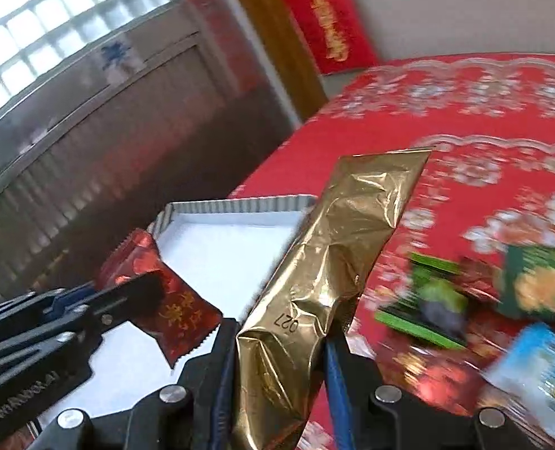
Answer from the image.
Q: How far does pixel (105, 43) lie from the point of view of this shot in millimetres? Roughly is fine. Digits only.
A: 490
Q: Need to know the nearer one: pixel (421, 28) or pixel (472, 253).
A: pixel (472, 253)
Q: Which of pixel (275, 262) or pixel (194, 376) is the shorter distance from the camera?
A: pixel (194, 376)
Q: Which is more close to camera, pixel (186, 245) or pixel (274, 375)?
A: pixel (274, 375)
